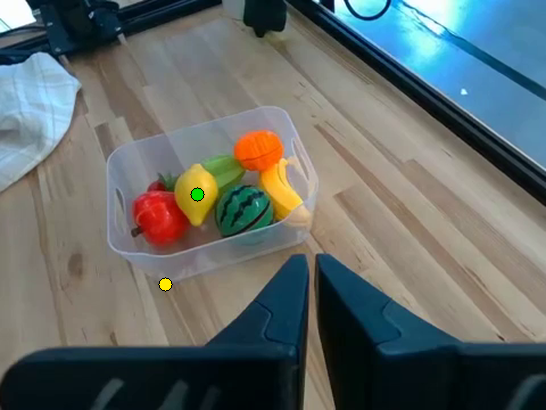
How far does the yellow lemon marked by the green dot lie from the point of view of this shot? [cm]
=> 37.3
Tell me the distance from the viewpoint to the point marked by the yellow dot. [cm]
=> 38.6
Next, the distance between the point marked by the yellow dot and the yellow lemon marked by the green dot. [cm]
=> 10.0
